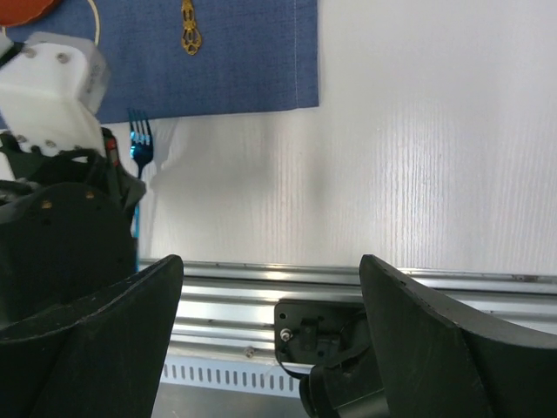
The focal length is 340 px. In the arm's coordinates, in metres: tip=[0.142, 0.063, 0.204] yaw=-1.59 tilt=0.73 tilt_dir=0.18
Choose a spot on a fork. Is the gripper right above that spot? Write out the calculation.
Fork: pixel (142, 151)
Going straight down, the gripper lands at: (307, 201)
Gap right in the picture ≈ -0.172 m
Gap up in the picture ≈ 0.049 m
Picture right, in the arm's axes = (cos(yaw), sin(yaw)) = (cos(-1.59), sin(-1.59)) = (-0.019, -1.000)
Picture up, in the arm's axes = (-sin(yaw), cos(yaw)) = (1.000, -0.019)
Move = gap right × picture right + gap up × picture up = -0.172 × (-0.019, -1.000) + 0.049 × (1.000, -0.019) = (0.052, 0.171) m
New position = tip + move = (0.142, 0.063) + (0.052, 0.171) = (0.194, 0.234) m
Distance to move = √(0.052² + 0.171²) = 0.179 m
Lined up (within 0.02 m)? 0.179 ≥ 0.02, so no
